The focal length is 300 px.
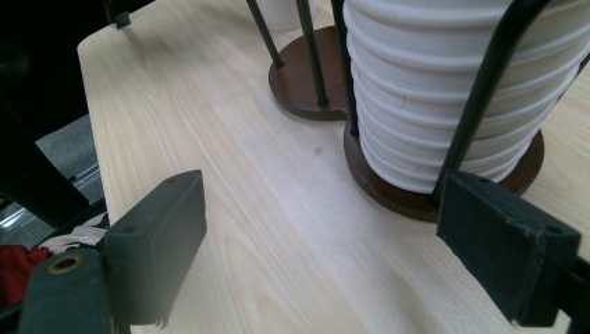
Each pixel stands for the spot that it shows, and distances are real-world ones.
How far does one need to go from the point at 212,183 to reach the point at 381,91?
138mm

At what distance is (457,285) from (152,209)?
5.34 inches

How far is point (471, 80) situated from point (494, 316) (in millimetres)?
103

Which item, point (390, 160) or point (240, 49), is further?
point (240, 49)

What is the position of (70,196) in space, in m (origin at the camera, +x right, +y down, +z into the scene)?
(-0.349, 0.046, 0.468)

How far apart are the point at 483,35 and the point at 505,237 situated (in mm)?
55

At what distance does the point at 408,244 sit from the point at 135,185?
19.8 cm

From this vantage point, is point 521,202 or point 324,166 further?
point 324,166

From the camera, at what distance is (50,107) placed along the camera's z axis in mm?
1133

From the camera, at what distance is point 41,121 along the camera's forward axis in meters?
1.15

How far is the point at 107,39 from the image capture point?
0.41 metres

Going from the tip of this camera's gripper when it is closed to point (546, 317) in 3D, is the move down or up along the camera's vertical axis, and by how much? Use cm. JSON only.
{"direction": "down", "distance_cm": 2.5}

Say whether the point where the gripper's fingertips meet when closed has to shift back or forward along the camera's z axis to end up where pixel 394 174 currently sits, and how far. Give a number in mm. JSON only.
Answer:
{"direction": "forward", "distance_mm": 45}

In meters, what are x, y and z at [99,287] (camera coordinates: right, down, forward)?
(-0.035, 0.022, 0.054)

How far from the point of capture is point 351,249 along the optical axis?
0.16m

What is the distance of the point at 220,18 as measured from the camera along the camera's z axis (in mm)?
355

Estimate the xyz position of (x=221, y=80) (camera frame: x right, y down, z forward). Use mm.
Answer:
(-67, -82, 282)

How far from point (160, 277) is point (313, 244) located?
0.11 metres

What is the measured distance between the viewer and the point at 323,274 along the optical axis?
0.16 meters

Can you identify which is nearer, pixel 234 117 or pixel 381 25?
pixel 381 25

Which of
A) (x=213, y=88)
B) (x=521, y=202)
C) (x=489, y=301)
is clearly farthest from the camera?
(x=213, y=88)

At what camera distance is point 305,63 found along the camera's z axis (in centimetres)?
24.6

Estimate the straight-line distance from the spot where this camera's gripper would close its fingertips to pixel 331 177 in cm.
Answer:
8.0

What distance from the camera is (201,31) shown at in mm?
349

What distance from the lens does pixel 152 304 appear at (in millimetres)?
68

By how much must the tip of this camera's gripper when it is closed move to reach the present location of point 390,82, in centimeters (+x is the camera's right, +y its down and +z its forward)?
(2.7, -4.0, 0.0)

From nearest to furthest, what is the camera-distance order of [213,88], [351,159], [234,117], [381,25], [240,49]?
[381,25], [351,159], [234,117], [213,88], [240,49]
